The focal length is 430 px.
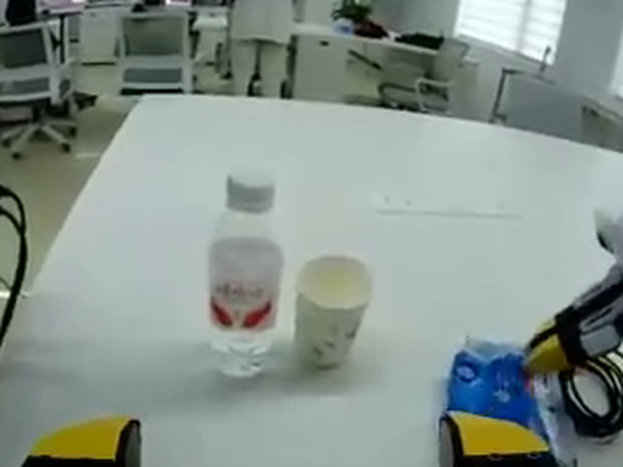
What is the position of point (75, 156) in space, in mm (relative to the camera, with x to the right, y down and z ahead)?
(-1504, -497, 2423)

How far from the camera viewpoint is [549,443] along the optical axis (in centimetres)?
30.8

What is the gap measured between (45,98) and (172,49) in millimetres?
855

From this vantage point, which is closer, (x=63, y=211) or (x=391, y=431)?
(x=391, y=431)

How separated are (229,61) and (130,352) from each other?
9.062ft

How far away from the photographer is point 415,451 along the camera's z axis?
30.8 cm

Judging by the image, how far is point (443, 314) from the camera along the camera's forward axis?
18.18 inches

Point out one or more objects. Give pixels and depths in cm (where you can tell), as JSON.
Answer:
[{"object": "clear water bottle", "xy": [247, 273]}, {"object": "paper cup", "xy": [334, 310], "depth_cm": 32.9}, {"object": "coiled black cable", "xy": [605, 391]}]

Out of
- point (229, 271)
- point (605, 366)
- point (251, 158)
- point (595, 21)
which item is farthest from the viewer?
point (595, 21)

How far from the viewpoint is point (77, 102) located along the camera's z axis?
3.068 metres

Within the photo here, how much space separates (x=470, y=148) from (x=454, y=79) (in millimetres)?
2558

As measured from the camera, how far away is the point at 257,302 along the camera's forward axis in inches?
11.95

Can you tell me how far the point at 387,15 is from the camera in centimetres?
590.8

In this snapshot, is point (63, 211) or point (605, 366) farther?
point (63, 211)

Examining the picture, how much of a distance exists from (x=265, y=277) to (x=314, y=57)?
3187mm

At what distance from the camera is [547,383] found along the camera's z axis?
1.190 ft

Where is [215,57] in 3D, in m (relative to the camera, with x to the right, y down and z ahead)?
(-0.728, -1.358, 3.053)

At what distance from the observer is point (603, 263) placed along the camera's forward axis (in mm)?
618
